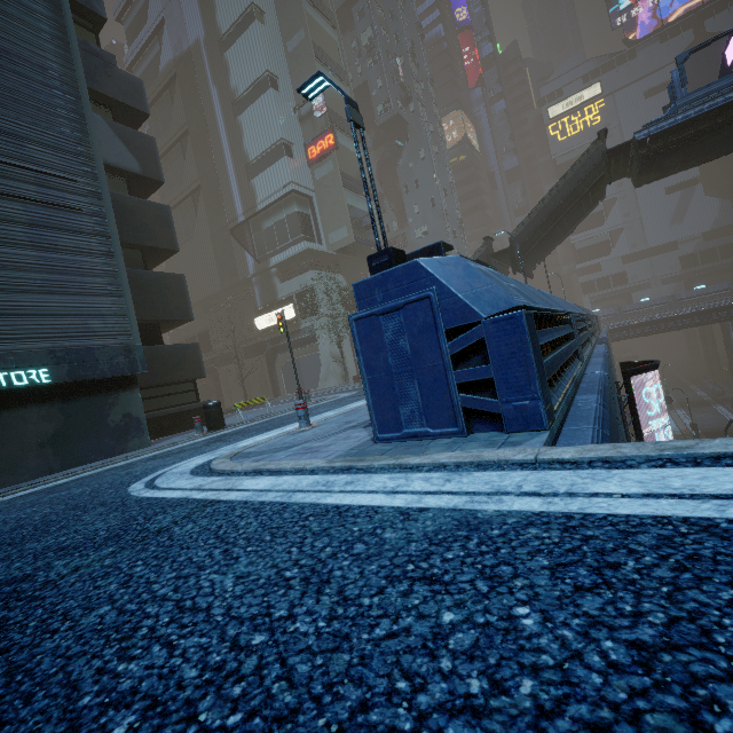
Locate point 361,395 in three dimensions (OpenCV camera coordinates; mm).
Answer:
(-193, 1091, 13695)

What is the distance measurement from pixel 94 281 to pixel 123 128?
8717 mm

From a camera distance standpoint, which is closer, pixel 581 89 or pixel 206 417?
pixel 206 417

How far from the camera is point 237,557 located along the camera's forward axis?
2.20 m

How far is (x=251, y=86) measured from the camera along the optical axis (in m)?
32.9

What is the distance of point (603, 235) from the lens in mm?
73312

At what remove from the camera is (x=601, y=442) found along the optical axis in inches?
136

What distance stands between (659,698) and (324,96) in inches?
1542

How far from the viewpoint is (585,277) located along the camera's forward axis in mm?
75125

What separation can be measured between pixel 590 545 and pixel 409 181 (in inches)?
2041

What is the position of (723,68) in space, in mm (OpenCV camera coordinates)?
(18708, -15645, 19219)

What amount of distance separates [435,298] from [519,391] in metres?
1.28

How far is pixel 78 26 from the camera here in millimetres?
14430

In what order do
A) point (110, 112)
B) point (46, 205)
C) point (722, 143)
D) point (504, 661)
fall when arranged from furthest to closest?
point (722, 143), point (110, 112), point (46, 205), point (504, 661)

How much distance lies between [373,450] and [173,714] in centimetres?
314

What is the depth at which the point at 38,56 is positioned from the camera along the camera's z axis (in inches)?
394

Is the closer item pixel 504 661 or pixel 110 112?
pixel 504 661

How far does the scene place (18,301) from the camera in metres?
8.76

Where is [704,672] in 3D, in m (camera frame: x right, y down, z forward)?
(0.86, 0.78, 0.93)

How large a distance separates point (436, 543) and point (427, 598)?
42 cm

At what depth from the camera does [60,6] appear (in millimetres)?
10711

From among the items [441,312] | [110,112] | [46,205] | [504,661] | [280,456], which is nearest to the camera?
[504,661]

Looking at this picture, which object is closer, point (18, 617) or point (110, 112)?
point (18, 617)
